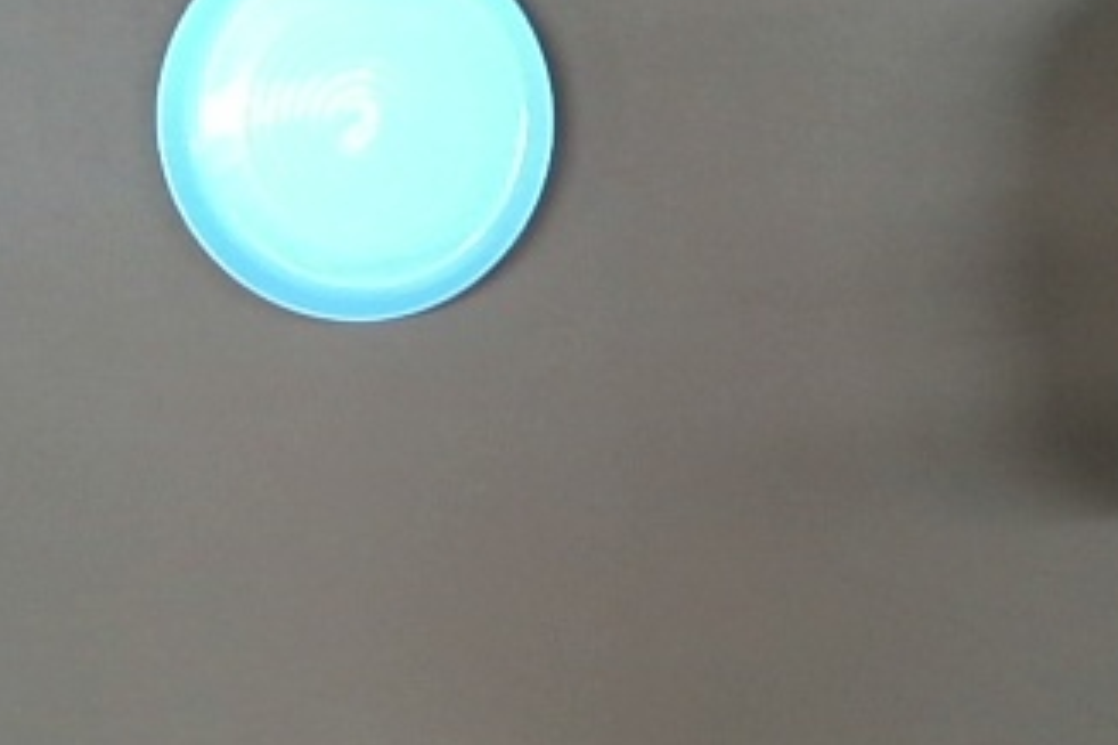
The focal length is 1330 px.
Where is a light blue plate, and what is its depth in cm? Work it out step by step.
Pixel: (357, 87)
Edge pixels: (158, 119), (552, 119)
Apparent size = 552 − 158 = 394 px
Actual size ≈ 18.4 cm
Depth = focal length × actual size ÷ apparent size = 1330 × 18.4 ÷ 394 = 62.1 cm
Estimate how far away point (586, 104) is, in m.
0.63
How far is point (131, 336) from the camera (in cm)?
64.9
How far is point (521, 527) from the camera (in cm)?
65.5
